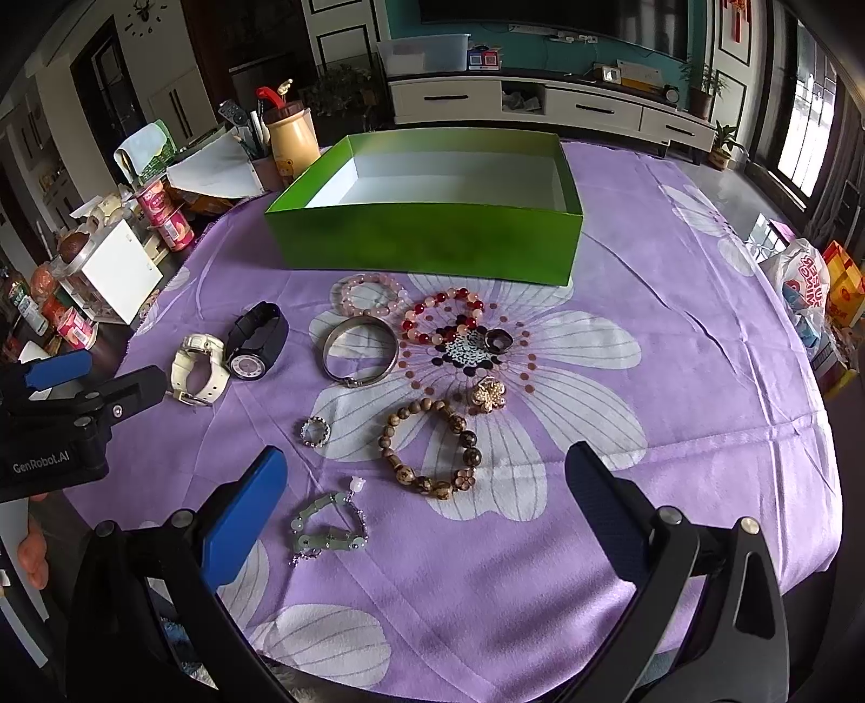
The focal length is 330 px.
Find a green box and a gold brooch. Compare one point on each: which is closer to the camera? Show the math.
Green box: pixel (500, 196), depth: about 36.1 cm
Gold brooch: pixel (487, 393), depth: about 20.7 cm
Comparison: 20.7 < 36.1
Closer to the camera: gold brooch
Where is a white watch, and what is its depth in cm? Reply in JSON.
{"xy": [193, 345], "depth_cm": 22.6}
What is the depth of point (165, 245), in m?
0.416
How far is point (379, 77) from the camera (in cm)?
140.5
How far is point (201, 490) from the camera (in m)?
0.194
